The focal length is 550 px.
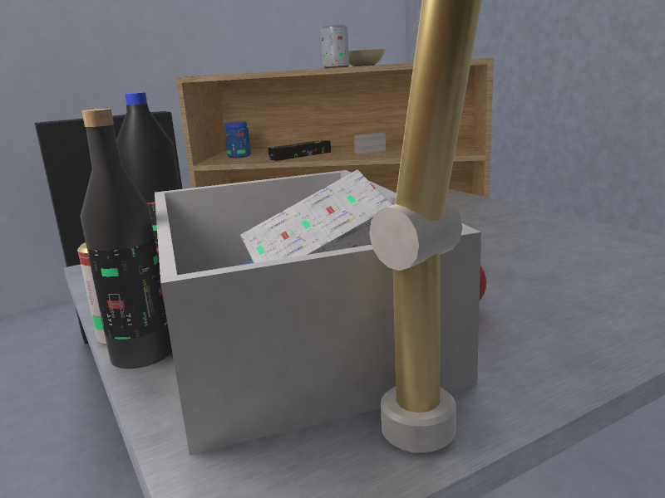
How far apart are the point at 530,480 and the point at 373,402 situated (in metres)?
1.434

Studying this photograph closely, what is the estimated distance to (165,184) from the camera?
830mm

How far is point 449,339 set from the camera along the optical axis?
22.15 inches

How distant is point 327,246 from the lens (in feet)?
1.942

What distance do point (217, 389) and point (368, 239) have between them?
22.7 cm

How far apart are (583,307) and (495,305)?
4.53 inches

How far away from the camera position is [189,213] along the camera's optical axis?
2.726 feet

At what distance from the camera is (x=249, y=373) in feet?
1.654

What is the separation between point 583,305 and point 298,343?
0.452 metres

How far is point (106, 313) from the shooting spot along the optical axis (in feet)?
2.131

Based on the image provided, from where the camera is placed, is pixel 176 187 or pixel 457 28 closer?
pixel 457 28

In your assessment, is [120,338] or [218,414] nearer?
[218,414]

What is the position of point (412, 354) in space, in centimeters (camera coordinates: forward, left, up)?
(47.5, -6.9, -9.1)

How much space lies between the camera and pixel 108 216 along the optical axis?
0.610 m

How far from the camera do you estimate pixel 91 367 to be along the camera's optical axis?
259.2 centimetres

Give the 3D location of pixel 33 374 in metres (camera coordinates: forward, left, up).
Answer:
(2.558, 1.378, -0.581)

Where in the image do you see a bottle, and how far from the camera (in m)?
(122, 254), 0.624 m

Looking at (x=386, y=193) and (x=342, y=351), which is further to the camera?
(x=386, y=193)
